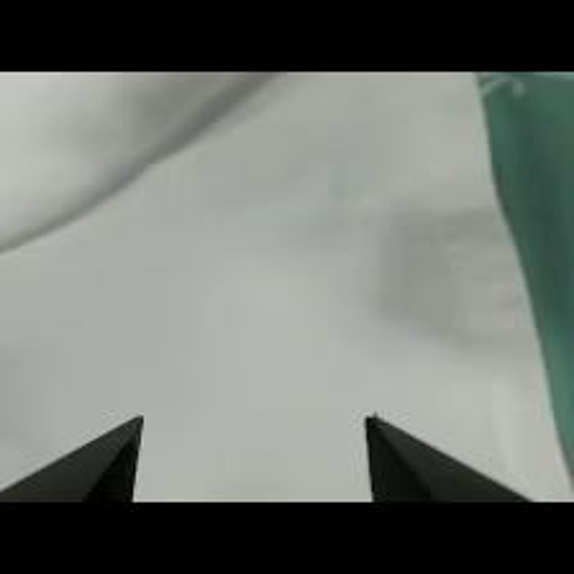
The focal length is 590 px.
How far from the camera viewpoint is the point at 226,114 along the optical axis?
214 mm

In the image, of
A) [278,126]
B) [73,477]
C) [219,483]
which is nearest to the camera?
[73,477]

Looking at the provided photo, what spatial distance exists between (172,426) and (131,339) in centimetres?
5.0

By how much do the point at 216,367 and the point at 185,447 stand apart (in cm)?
6.1

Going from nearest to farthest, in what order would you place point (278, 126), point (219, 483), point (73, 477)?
point (73, 477)
point (278, 126)
point (219, 483)

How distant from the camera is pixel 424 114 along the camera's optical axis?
0.171m

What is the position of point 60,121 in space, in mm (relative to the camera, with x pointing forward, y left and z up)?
(273, 88, 92)

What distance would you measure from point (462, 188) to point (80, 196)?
0.184 metres

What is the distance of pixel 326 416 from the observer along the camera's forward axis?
9.33 inches

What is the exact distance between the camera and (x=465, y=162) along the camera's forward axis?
168 millimetres

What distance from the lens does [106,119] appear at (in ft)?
0.837

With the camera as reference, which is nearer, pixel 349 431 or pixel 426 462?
pixel 426 462

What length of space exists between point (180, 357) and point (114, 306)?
0.156 ft

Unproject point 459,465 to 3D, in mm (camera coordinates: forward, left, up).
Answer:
(153, -55, -38)

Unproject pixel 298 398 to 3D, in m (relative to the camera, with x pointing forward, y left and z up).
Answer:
(0.244, -0.020, -0.033)

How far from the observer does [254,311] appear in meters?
0.241

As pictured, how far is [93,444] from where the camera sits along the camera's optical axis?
16.8 centimetres

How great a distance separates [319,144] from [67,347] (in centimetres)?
20.9

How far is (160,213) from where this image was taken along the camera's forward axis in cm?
25.5

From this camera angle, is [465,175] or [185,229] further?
[185,229]

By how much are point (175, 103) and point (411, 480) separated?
162mm

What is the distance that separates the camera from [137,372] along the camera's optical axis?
0.309 meters
